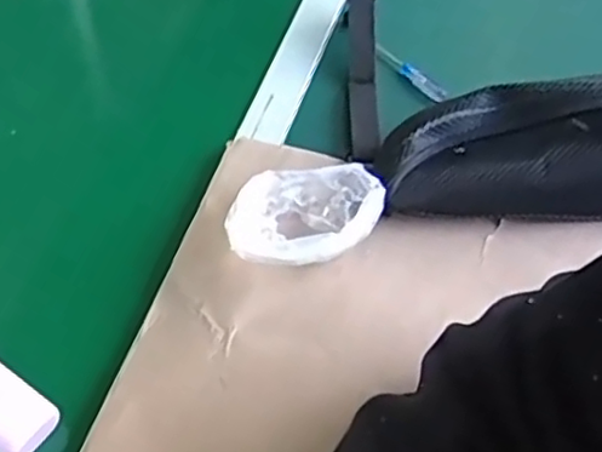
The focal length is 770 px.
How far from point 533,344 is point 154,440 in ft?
0.767

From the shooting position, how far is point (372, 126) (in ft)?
2.193

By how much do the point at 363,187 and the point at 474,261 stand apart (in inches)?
3.85

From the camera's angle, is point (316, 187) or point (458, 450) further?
point (316, 187)

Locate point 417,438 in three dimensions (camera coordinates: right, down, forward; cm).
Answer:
(6.2, 11.3, 40.7)

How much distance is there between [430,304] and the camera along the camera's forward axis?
0.545 metres

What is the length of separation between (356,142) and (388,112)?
42mm

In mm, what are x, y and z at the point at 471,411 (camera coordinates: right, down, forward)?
(89, 97, 401)

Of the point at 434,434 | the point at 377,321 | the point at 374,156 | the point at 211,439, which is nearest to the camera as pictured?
the point at 434,434

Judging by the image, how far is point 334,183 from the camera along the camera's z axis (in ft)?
1.917

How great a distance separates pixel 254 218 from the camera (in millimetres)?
553

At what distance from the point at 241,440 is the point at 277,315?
0.093 meters

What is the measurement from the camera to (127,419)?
1.557 ft

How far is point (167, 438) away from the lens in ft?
1.543

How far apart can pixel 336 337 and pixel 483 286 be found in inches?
4.65

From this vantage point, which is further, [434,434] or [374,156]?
[374,156]

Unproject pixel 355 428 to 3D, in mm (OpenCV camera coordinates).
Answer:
(31, 115, 436)

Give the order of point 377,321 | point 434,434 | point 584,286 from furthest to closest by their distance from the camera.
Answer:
point 377,321 → point 434,434 → point 584,286

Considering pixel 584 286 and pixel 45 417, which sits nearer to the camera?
pixel 584 286

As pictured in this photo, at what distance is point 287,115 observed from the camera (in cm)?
70.4

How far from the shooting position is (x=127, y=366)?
1.653 ft

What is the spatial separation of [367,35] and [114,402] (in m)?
0.424

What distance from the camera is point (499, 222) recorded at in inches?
23.52
